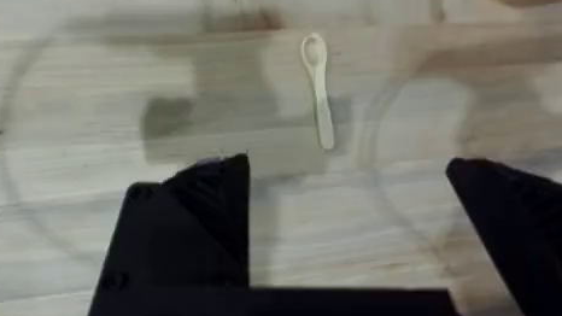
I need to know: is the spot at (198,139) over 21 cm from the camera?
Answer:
yes
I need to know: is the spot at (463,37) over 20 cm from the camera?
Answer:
yes
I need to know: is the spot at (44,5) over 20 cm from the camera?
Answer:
yes
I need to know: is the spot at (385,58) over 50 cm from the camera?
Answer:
no
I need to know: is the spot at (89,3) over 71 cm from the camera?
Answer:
no
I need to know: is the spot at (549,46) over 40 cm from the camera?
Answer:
yes
